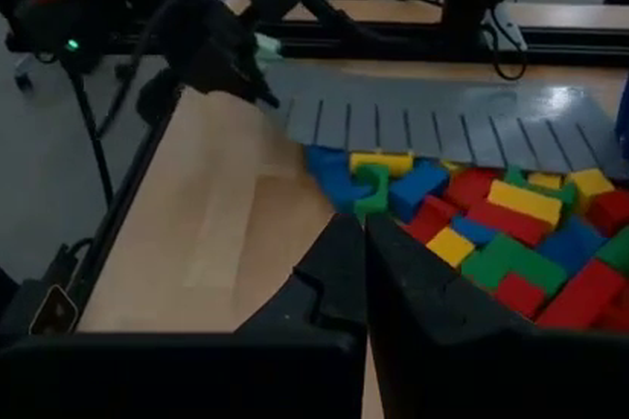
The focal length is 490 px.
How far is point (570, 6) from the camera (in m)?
0.76
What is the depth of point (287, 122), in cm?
53.9
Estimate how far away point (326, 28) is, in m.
0.68
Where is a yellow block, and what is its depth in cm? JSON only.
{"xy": [510, 197], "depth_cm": 44.6}
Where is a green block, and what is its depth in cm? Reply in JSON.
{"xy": [626, 250], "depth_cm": 39.7}
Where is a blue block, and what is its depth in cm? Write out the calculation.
Position in the image: (480, 235)
Opposite edges: (450, 223), (491, 240)
Apparent span = sqrt((491 - 450)**2 + (240 - 223)**2) = 44 px
Physical span ~ 3.5 cm
Depth = focal length * physical span / apparent span = 490 * 3.5 / 44 = 39.0 cm
